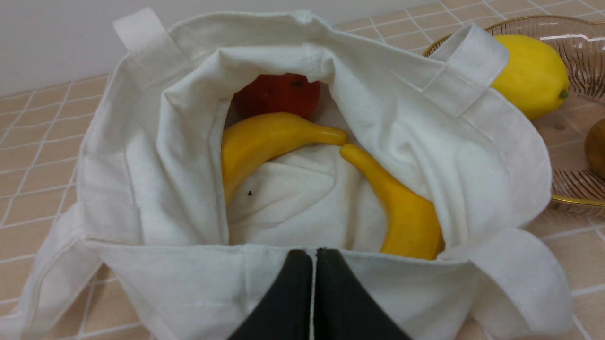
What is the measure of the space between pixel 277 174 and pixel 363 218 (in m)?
0.075

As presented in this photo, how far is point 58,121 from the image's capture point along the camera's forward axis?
0.474m

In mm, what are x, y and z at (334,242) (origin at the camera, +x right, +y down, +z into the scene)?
(20, 44, 279)

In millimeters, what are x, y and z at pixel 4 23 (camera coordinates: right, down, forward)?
(-336, -170, 476)

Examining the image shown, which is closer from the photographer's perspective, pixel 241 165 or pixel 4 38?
pixel 241 165

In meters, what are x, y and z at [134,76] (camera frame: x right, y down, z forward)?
(-0.093, -0.054, 0.234)

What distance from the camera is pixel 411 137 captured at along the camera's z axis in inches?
9.86

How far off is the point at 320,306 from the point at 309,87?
0.792 ft

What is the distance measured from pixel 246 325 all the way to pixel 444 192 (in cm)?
17.8

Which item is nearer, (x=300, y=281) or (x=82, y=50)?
(x=300, y=281)

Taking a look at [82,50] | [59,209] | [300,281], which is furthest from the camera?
[82,50]

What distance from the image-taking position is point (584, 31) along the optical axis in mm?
393

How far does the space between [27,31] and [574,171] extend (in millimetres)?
567

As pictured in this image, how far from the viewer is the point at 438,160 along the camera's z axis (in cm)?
23.9

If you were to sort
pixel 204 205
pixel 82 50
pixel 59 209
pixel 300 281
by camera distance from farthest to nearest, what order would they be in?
1. pixel 82 50
2. pixel 59 209
3. pixel 204 205
4. pixel 300 281

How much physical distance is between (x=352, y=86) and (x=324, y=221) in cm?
9.5

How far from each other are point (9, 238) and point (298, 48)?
28.0 cm

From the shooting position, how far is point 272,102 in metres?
0.323

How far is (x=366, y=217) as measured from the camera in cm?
29.5

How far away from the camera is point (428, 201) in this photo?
0.253 metres

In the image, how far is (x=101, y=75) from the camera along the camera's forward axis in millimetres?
542

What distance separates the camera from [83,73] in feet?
1.766

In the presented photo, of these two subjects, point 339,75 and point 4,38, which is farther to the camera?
point 4,38
